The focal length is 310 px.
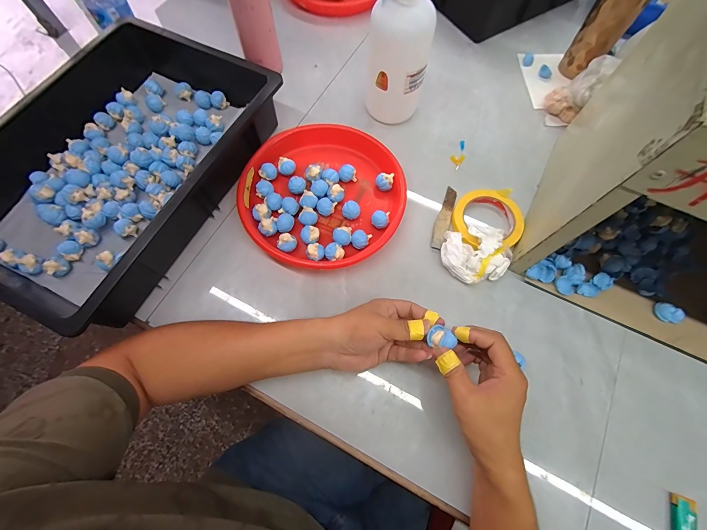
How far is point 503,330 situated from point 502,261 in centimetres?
9.8

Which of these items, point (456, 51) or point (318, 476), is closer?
point (318, 476)

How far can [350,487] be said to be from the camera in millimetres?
463

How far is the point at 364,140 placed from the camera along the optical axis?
0.511m

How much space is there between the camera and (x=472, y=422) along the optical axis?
0.308 m

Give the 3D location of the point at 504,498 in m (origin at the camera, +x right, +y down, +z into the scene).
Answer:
(0.145, 0.225, 0.301)

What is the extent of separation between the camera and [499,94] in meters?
0.596

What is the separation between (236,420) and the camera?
104.1 centimetres

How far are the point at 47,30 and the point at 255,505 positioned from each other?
3.058 feet

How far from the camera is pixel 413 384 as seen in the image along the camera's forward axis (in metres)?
0.411

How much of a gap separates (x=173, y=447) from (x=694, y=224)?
136.9cm

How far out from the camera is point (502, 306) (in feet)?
1.471

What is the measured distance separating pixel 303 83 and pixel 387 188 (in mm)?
288

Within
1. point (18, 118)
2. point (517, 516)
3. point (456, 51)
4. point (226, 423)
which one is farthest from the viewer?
point (226, 423)

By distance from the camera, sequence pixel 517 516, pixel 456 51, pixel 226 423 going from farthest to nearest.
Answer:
pixel 226 423, pixel 456 51, pixel 517 516

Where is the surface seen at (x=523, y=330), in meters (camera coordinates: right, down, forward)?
(0.239, 0.092, 0.439)

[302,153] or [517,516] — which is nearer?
[517,516]

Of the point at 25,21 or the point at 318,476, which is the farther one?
the point at 25,21

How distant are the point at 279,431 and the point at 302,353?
21.9 cm

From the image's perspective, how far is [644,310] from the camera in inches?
16.97

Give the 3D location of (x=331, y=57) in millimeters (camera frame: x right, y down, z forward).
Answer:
(-43, -414, 622)

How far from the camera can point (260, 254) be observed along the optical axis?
474 millimetres

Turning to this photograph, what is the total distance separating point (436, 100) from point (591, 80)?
246 millimetres
